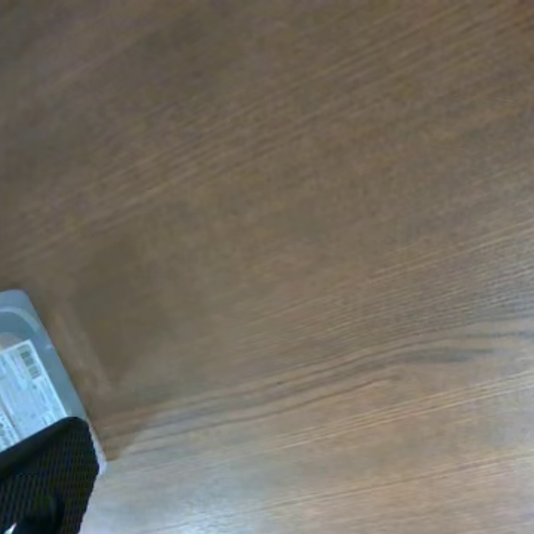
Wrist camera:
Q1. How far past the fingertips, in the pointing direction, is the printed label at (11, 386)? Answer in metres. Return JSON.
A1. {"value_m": 0.187}

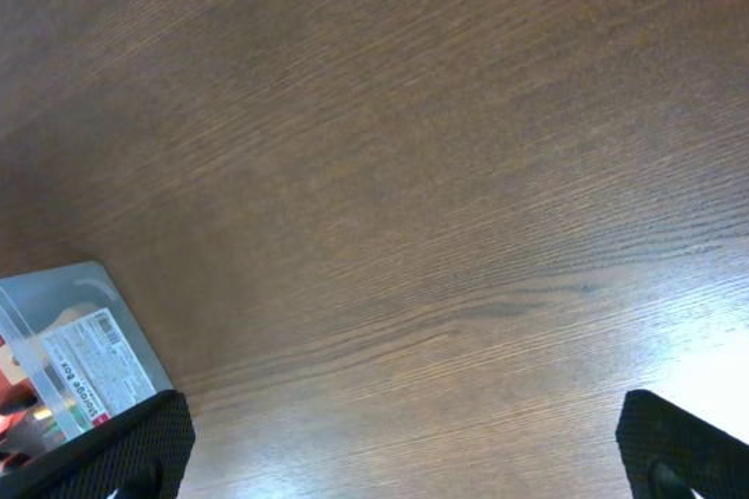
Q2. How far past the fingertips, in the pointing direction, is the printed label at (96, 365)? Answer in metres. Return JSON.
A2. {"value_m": 0.180}

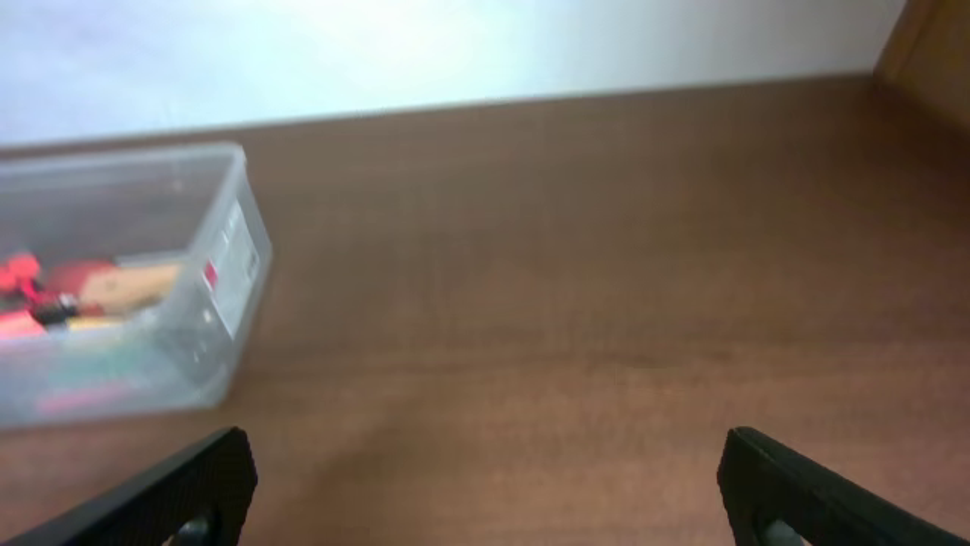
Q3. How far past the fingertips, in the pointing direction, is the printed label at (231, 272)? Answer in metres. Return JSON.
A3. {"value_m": 0.231}

